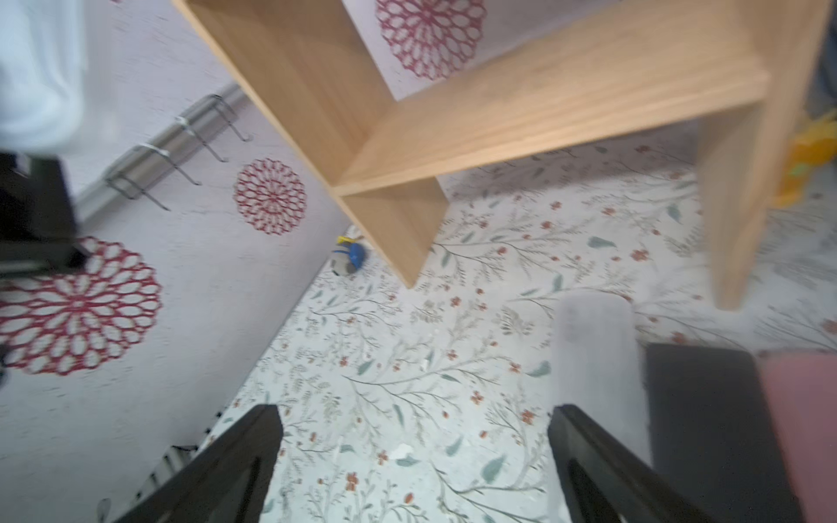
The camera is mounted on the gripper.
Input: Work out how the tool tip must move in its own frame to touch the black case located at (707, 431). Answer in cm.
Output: Right: 21.8 centimeters; down: 11.9 centimeters; forward: 8.0 centimeters.
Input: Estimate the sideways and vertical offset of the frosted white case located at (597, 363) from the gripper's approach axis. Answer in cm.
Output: Right: 18.6 centimeters; down: 13.8 centimeters.
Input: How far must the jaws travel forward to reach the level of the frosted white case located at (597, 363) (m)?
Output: 0.162 meters.
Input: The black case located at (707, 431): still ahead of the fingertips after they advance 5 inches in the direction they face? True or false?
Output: False.
